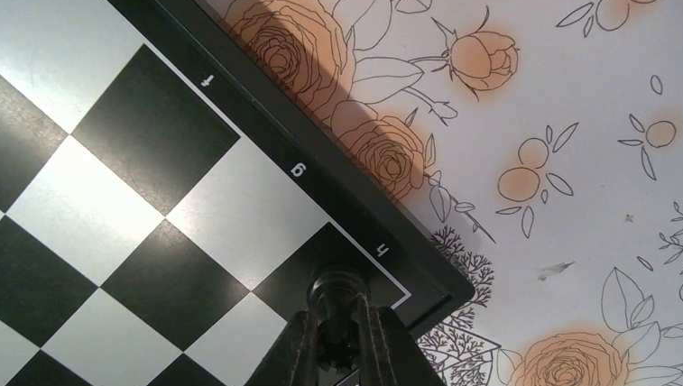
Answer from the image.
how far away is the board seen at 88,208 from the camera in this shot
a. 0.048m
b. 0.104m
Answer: b. 0.104m
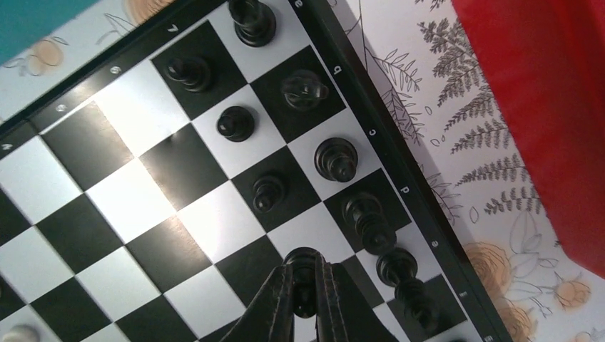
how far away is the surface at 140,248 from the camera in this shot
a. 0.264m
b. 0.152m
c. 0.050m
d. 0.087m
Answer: b. 0.152m
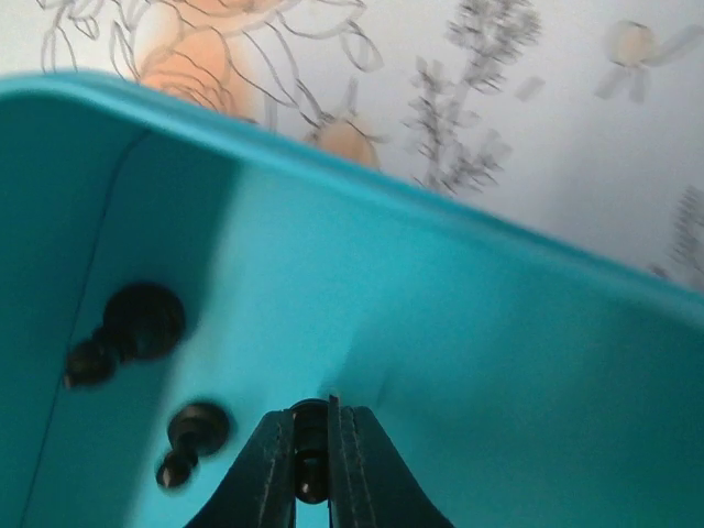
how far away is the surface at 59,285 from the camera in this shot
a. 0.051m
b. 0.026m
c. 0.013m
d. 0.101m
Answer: d. 0.101m
